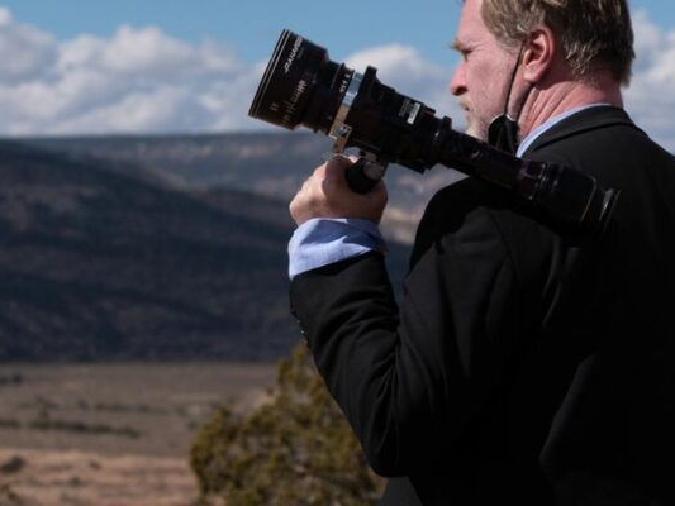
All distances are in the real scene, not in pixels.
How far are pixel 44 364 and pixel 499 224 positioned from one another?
5872cm

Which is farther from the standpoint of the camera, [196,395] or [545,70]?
[196,395]

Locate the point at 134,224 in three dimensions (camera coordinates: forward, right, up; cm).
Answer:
(7765, -842, 118)

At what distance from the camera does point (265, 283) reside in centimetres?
7276

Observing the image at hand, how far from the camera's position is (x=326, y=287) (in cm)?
265

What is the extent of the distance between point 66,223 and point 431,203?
7333 centimetres

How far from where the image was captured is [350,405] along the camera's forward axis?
254 centimetres

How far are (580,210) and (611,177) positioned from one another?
183mm

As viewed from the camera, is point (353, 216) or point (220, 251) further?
point (220, 251)

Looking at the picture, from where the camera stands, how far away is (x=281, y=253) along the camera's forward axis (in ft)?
252

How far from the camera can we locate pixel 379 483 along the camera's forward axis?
40.5 ft

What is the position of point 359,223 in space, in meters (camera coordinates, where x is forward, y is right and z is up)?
(2.71, 0.03, 0.04)

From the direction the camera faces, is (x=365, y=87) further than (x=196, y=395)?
No

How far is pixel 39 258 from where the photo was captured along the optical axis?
70839 millimetres

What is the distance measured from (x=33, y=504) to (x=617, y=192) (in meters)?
24.0

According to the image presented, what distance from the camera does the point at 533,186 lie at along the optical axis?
2482mm

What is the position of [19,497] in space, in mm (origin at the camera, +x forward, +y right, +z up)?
(25964, -4415, -3404)

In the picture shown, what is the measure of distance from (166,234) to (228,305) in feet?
23.2

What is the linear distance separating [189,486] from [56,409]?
16.4m

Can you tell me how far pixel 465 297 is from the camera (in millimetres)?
2457

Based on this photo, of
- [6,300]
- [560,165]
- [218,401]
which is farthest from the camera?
[6,300]

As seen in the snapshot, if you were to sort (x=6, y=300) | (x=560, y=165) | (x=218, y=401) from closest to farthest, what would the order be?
(x=560, y=165)
(x=218, y=401)
(x=6, y=300)

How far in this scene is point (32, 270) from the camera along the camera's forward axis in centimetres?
7003
